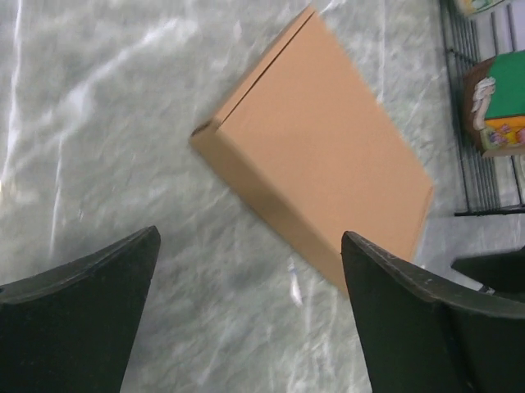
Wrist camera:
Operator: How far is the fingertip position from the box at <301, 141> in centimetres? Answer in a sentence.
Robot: It measures 8.7 cm.
